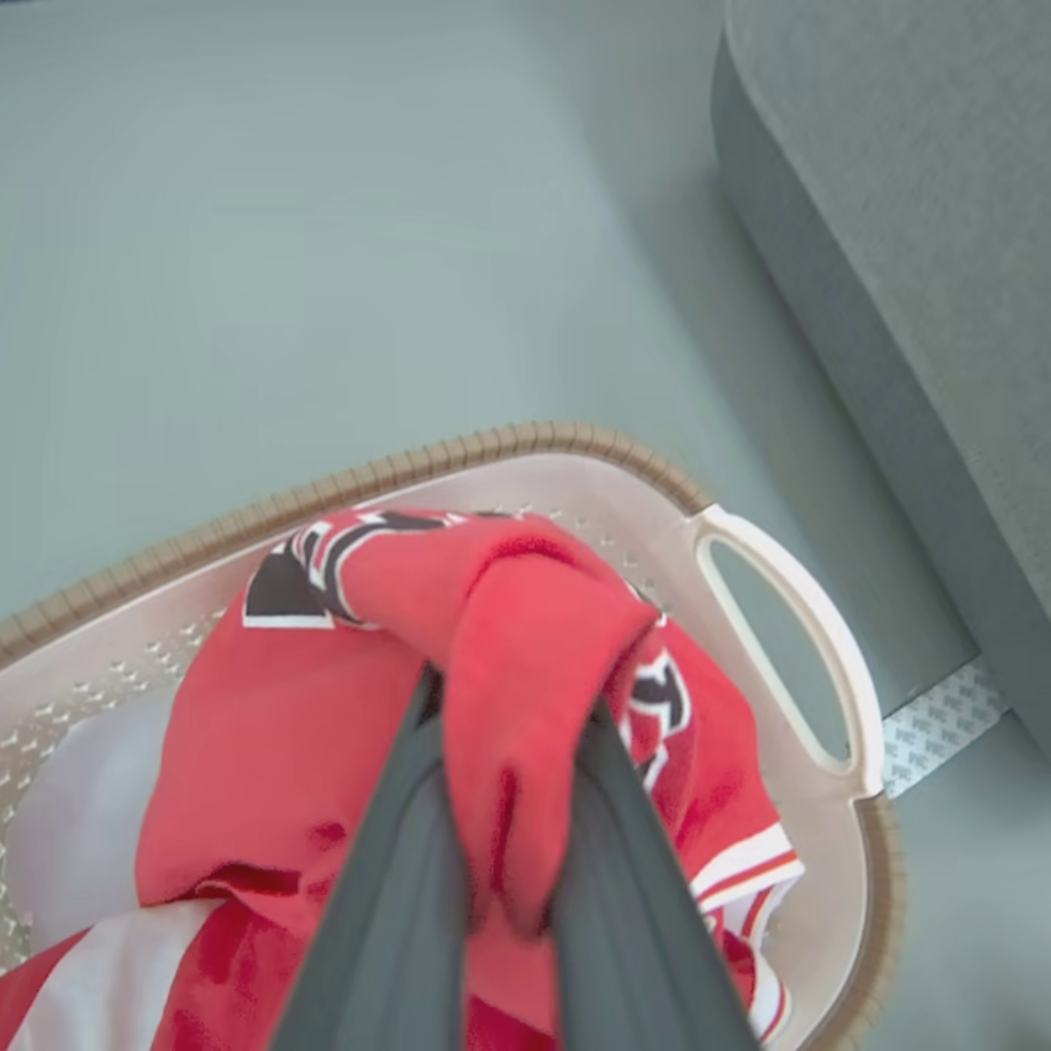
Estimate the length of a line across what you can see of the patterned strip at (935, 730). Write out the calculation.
Real span ≈ 4.5 cm
Opposite edges: (914, 698), (954, 757)
Span in pixels = √((954 − 914)² + (757 − 698)²) = 71 px
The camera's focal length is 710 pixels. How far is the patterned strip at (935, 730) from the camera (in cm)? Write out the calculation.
Distance = focal length × real span ÷ span in pixels = 710 × 4.5 ÷ 71 = 45.0 cm
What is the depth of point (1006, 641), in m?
0.37
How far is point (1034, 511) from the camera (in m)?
0.33
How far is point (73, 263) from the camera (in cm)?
38.7
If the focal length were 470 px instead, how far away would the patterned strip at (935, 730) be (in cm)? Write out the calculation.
Distance = focal length × real span ÷ span in pixels = 470 × 4.5 ÷ 71 = 29.8 cm
